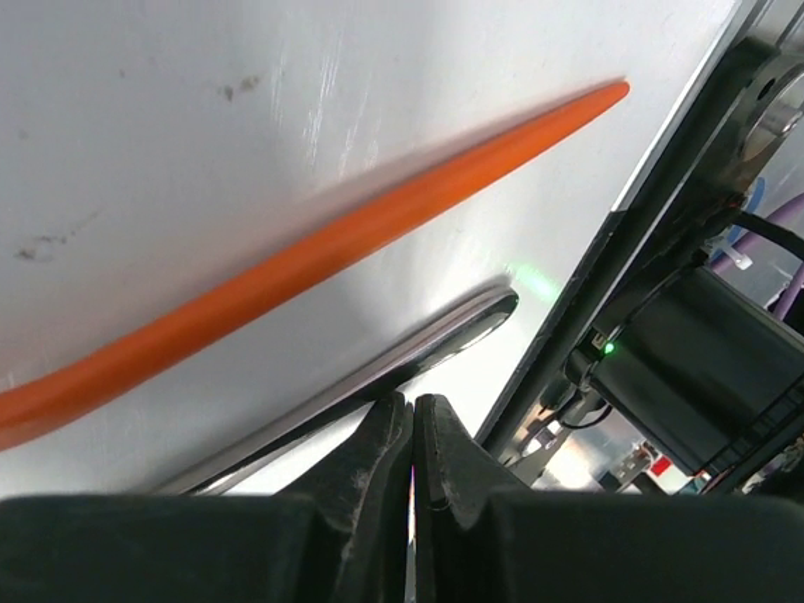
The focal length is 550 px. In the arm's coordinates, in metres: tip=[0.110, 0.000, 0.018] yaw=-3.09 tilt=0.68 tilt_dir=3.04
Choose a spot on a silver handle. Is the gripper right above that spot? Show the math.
Silver handle: pixel (426, 338)
Going straight down, the gripper lands at: (406, 394)
Gap right in the image ≈ 0.007 m
Gap up in the image ≈ 0.021 m
Image right, in the arm's axes = (cos(yaw), sin(yaw)) = (cos(-3.09), sin(-3.09)) = (-0.999, -0.052)
Image up, in the arm's axes = (-sin(yaw), cos(yaw)) = (0.052, -0.999)
Move = gap right × image right + gap up × image up = 0.007 × (-0.999, -0.052) + 0.021 × (0.052, -0.999) = (-0.006, -0.021) m
Target = tip + move = (0.110, 0.000) + (-0.006, -0.021) = (0.104, -0.021) m
Length of the move = √((-0.006)² + (-0.021)²) = 0.022 m
Lined up (within 0.02 m)? 0.022 ≥ 0.02, so no
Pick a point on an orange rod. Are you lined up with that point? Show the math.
Orange rod: pixel (328, 253)
Going straight down, the gripper lands at: (406, 394)
Gap right in the image ≈ -0.016 m
Gap up in the image ≈ 0.070 m
Image right, in the arm's axes = (cos(yaw), sin(yaw)) = (cos(-3.09), sin(-3.09)) = (-0.999, -0.052)
Image up, in the arm's axes = (-sin(yaw), cos(yaw)) = (0.052, -0.999)
Move = gap right × image right + gap up × image up = -0.016 × (-0.999, -0.052) + 0.070 × (0.052, -0.999) = (0.020, -0.069) m
Target = tip + move = (0.110, 0.000) + (0.020, -0.069) = (0.130, -0.069) m
Length of the move = √(0.020² + (-0.069)²) = 0.072 m
Lined up (within 0.02 m)? 0.072 ≥ 0.02, so no
